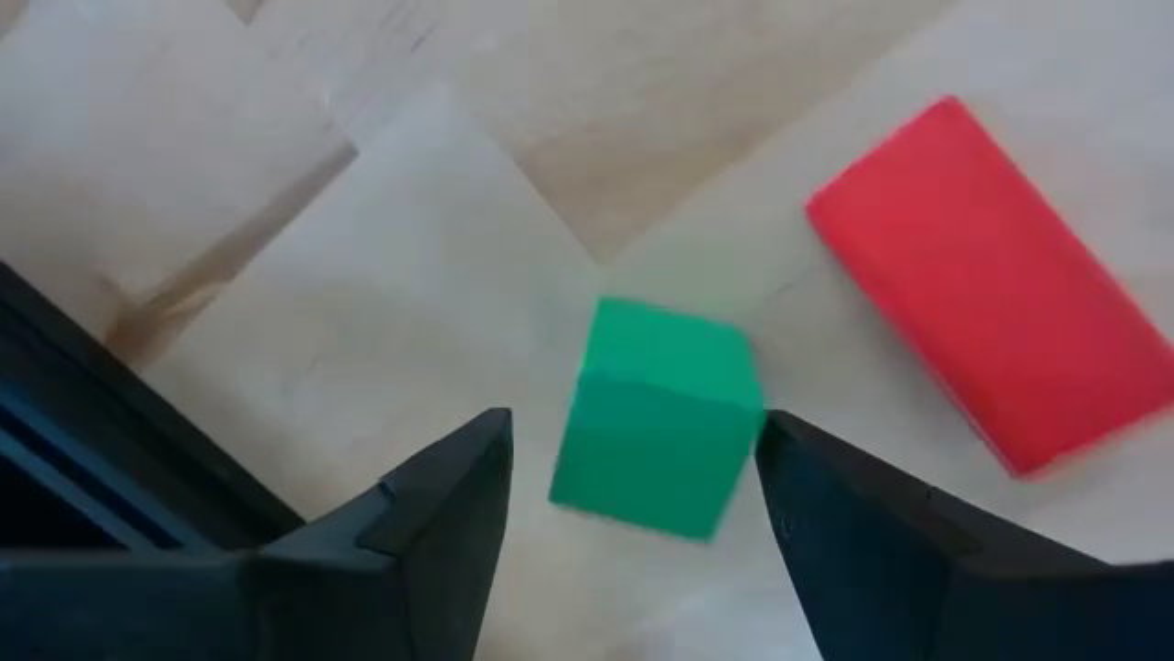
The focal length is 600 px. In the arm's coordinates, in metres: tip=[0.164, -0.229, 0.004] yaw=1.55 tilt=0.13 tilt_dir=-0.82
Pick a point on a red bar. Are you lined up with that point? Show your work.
Red bar: at (991, 285)
Spot straight below the gripper: (645, 440)
Offset right in the picture ≈ 0.056 m
Offset up in the picture ≈ 0.029 m
Picture right, in the arm's axes = (cos(yaw), sin(yaw)) = (cos(1.55), sin(1.55)) = (0.021, 1.000)
Picture up, in the arm's axes = (-sin(yaw), cos(yaw)) = (-1.000, 0.021)
Move = offset right * picture right + offset up * picture up = 0.056 * (0.021, 1.000) + 0.029 * (-1.000, 0.021) = (-0.028, 0.057) m
New position = tip + move = (0.164, -0.229) + (-0.028, 0.057) = (0.136, -0.172) m
Distance to move = sqrt((-0.028)^2 + 0.057^2) = 0.064 m
Lined up (within 0.02 m)? 0.064 >= 0.02, so no
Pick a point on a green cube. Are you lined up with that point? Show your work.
Green cube: at (657, 419)
Spot straight below the gripper: (645, 440)
Offset right in the picture ≈ 0.002 m
Offset up in the picture ≈ 0.010 m
Picture right, in the arm's axes = (cos(yaw), sin(yaw)) = (cos(1.55), sin(1.55)) = (0.021, 1.000)
Picture up, in the arm's axes = (-sin(yaw), cos(yaw)) = (-1.000, 0.021)
Move = offset right * picture right + offset up * picture up = 0.002 * (0.021, 1.000) + 0.010 * (-1.000, 0.021) = (-0.010, 0.002) m
New position = tip + move = (0.164, -0.229) + (-0.010, 0.002) = (0.154, -0.227) m
Distance to move = sqrt((-0.010)^2 + 0.002^2) = 0.010 m
Lined up (within 0.02 m)? 0.010 < 0.02, so yes
